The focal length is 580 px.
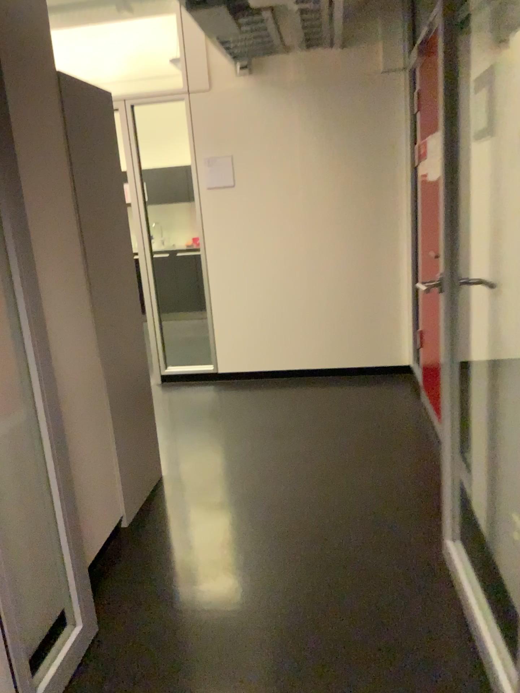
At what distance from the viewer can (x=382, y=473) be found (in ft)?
9.35

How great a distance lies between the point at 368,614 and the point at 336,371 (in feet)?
8.68

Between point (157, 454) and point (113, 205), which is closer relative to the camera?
point (113, 205)

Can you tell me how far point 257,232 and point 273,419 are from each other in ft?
4.72

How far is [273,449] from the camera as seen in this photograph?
325 cm

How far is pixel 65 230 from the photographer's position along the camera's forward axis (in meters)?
2.10

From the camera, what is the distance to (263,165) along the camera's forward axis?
4176 mm

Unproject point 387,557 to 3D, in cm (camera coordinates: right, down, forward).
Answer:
(49, 83, 219)

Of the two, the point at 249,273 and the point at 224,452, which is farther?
the point at 249,273

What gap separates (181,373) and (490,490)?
3083 mm

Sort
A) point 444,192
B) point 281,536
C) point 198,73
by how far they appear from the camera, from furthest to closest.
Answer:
point 198,73
point 281,536
point 444,192

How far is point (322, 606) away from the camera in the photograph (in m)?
1.97

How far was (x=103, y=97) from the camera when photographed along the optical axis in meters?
2.52

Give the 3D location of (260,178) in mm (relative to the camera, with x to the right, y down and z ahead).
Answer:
(9, -1163, 4203)

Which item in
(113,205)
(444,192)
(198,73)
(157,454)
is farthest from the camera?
(198,73)

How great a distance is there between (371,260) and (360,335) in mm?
576

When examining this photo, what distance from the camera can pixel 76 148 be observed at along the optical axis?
89.9 inches

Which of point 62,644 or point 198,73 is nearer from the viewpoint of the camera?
point 62,644

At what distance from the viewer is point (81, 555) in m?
1.96

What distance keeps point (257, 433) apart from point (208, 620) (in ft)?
5.28

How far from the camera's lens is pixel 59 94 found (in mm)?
2230

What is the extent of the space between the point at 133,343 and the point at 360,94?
2.47 meters

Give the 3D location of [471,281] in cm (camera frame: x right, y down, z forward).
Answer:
(71, -19, 195)
